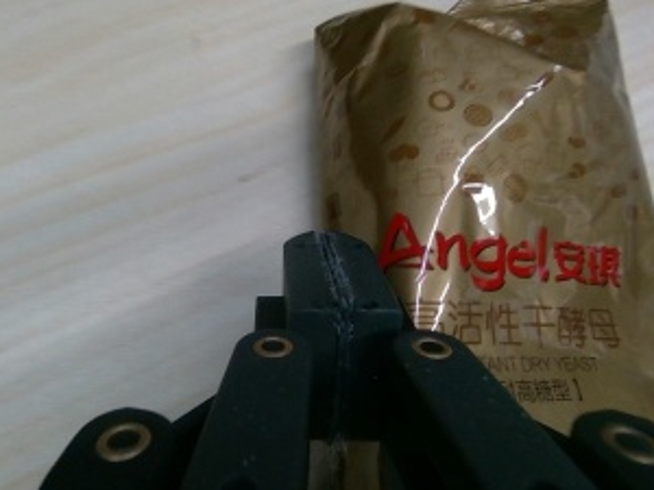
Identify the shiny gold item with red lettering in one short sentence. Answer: It is a packet of Angel instant dry yeast.
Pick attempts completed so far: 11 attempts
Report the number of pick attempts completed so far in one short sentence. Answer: 11 pick attempts have been completed so far.
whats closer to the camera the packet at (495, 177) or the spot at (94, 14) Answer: The packet at (495, 177)
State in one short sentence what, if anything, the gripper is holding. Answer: The gripper's jaws are closed and it isn't holding anything.
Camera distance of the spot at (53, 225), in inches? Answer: 4.8 inches
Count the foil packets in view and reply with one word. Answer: One
